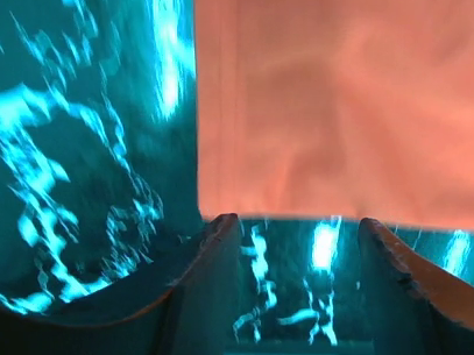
<question>Current distance from fingertips to the cloth @ 427,56 in metres? Reply in plain English.</question>
<answer>0.089m in a straight line.</answer>
